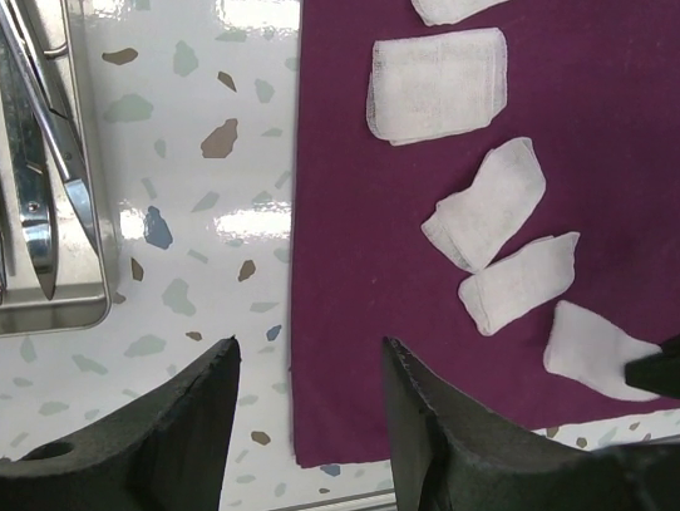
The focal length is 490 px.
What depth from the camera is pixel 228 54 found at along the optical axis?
218mm

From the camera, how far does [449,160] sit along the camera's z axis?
0.865ft

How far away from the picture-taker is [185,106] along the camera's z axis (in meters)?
0.22

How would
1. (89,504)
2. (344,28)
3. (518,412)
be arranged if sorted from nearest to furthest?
(89,504) < (344,28) < (518,412)

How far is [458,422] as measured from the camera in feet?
0.27

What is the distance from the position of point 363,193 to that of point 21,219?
0.16 meters

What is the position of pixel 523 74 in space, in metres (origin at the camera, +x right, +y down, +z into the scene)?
(0.097, -0.096, 0.259)

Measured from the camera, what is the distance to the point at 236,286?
257 mm

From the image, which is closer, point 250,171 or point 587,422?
point 250,171

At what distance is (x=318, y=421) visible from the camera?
0.29m

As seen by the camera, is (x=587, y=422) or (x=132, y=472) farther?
(x=587, y=422)

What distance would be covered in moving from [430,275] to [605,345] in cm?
10.7

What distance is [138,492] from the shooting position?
0.221 ft

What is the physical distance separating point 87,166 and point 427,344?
0.21 metres

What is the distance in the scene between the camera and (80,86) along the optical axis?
20.6cm

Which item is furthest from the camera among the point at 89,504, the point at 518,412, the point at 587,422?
the point at 587,422

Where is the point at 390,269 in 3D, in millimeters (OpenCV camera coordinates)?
(29, 8, 277)

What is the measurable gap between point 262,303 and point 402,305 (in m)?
0.08

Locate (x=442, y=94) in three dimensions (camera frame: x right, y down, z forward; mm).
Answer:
(51, -81, 246)

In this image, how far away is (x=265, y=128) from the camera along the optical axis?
23.4 cm

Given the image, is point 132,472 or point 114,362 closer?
point 132,472

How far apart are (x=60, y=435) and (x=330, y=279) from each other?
167 mm

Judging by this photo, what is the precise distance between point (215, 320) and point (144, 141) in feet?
0.32
